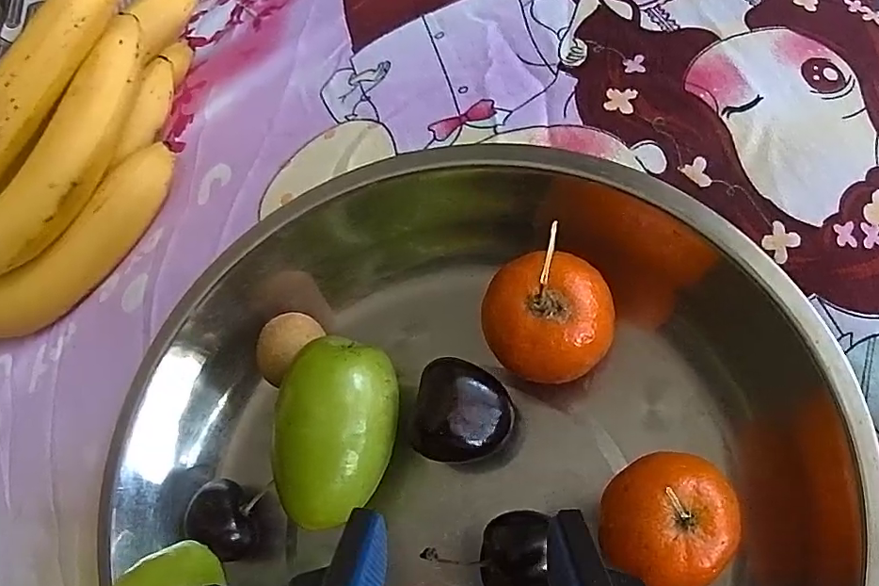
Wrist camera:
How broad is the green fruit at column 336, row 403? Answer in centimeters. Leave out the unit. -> 3.5
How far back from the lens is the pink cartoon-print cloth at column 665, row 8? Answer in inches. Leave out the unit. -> 7.9
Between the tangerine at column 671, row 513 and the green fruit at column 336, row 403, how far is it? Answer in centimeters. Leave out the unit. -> 9.3
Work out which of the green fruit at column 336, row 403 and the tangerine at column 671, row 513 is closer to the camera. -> tangerine
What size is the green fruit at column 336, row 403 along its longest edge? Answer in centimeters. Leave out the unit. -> 5.5
